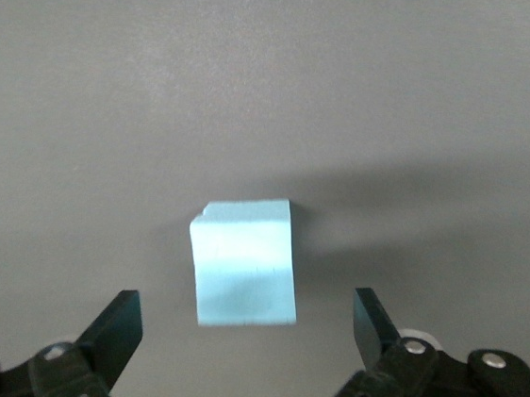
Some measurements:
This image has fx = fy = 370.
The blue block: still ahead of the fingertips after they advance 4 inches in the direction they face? no
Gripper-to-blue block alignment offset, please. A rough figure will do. left 0 inches / up 1 inch
